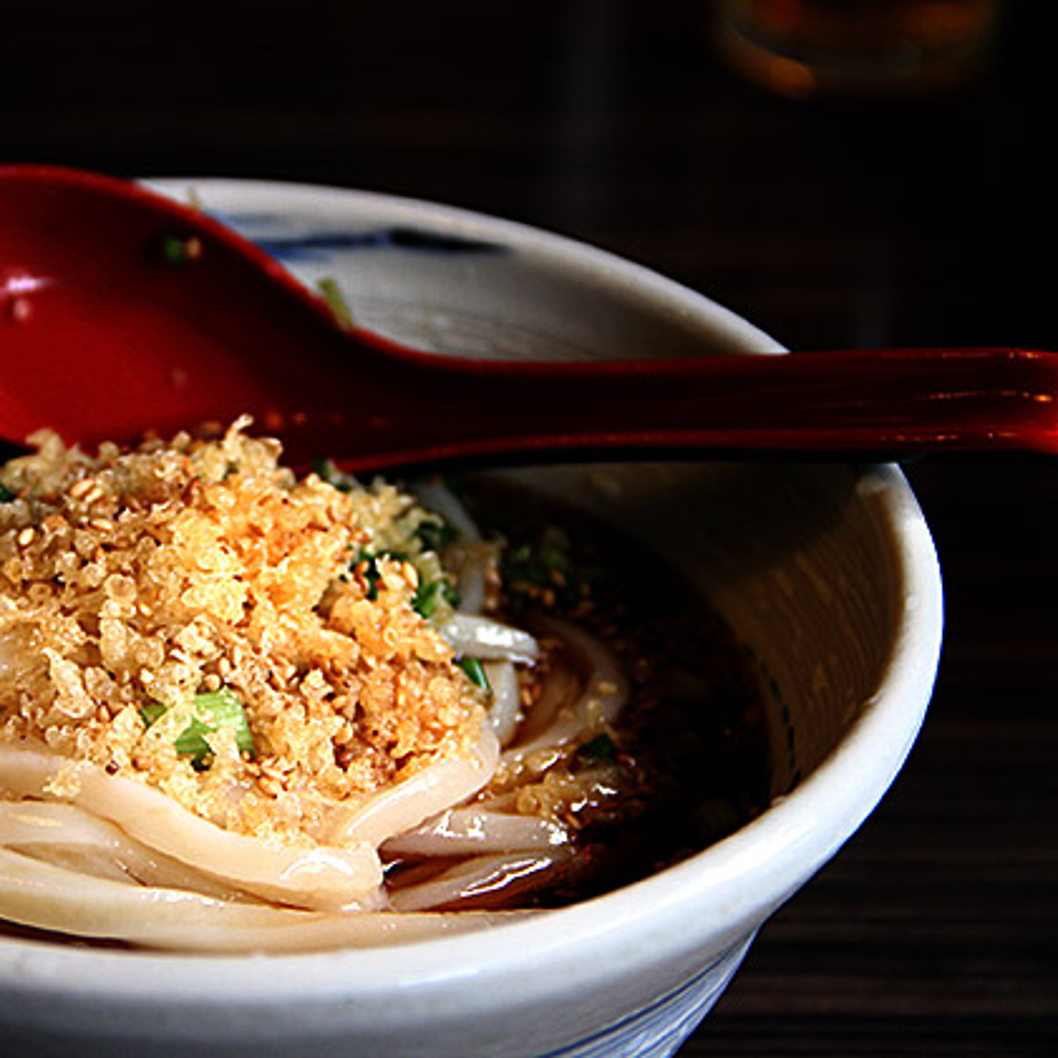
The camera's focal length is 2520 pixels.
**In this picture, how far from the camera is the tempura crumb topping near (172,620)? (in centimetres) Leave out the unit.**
30.5

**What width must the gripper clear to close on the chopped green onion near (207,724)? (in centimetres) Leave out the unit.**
0.8

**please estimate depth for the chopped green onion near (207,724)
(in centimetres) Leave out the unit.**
30.0

